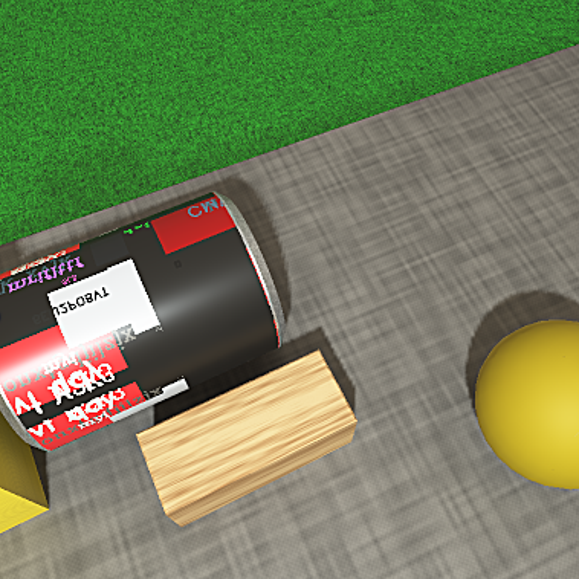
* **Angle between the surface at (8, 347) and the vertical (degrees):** 73 degrees
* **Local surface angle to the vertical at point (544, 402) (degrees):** 54 degrees
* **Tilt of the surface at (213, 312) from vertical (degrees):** 46 degrees
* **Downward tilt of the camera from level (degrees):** 63 degrees
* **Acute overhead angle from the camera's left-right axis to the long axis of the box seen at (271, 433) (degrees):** 26 degrees
